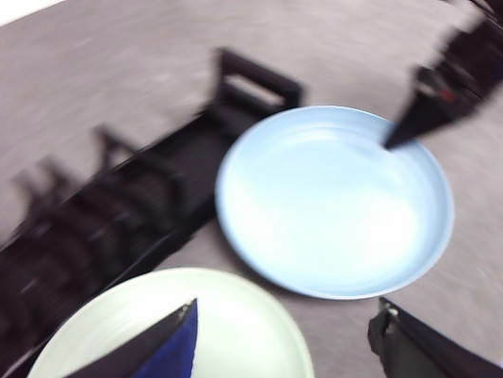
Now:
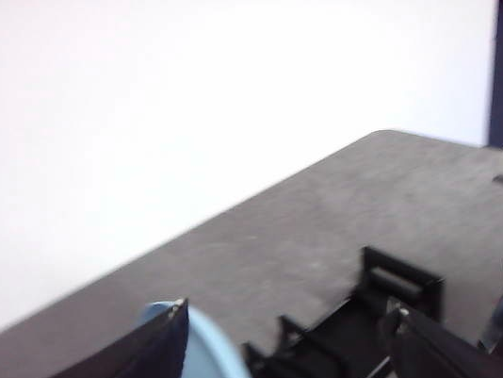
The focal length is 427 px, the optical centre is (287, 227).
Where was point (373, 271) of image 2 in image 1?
[229, 78]
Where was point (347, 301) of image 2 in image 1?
[196, 117]
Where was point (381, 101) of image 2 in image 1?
out of view
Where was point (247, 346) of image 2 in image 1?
[43, 161]
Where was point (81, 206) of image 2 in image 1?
out of view
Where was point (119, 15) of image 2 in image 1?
out of view
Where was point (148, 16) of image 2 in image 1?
out of view
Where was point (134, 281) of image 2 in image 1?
out of view
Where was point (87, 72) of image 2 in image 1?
out of view
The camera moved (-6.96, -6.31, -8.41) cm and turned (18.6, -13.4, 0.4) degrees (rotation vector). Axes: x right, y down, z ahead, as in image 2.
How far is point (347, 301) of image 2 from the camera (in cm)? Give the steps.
In image 1: (196, 117)
Lens distortion: small
With the camera's turn undone = (196, 117) rotated by (-18.6, 13.4, -0.4) degrees = (299, 260)
Disparity in x = 299 − 347 = -48 px
Pixels from centre = 299 − 287 = 12 px
Depth = (focal length × move right − pixels from centre × move ahead) ÷ disparity = (427 × (-6.96) − 12 × (-8.41)) ÷ (-48) = (-2971.92 − (-100.92)) ÷ (-48) = -2871 ÷ (-48) = 59.8 cm
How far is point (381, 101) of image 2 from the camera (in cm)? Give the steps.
In image 1: out of view, so can't triangulate
Estimated depth ≈ 114.5 cm
